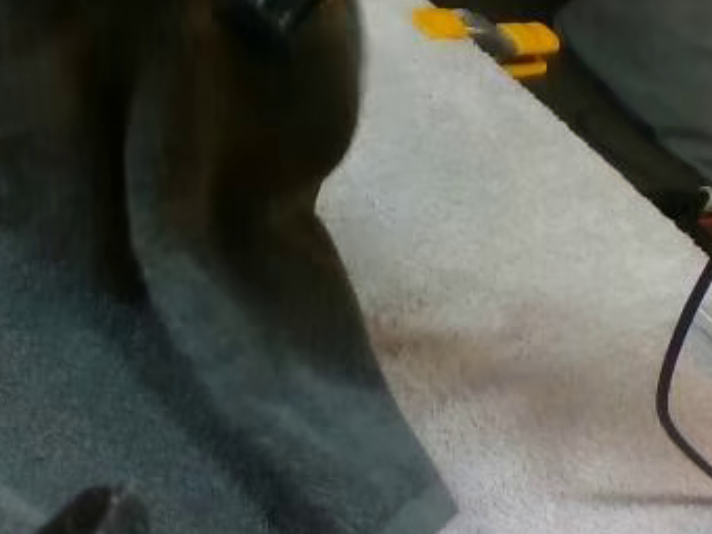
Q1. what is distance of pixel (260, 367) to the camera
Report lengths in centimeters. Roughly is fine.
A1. 44cm.

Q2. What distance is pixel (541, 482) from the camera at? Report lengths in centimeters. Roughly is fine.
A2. 47cm.

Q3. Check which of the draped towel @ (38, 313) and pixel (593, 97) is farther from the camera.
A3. Pixel (593, 97).

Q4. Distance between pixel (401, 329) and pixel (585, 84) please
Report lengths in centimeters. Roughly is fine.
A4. 89cm.

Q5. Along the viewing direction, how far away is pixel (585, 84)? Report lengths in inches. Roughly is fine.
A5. 53in.

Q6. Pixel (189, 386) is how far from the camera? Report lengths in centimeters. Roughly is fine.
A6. 43cm.

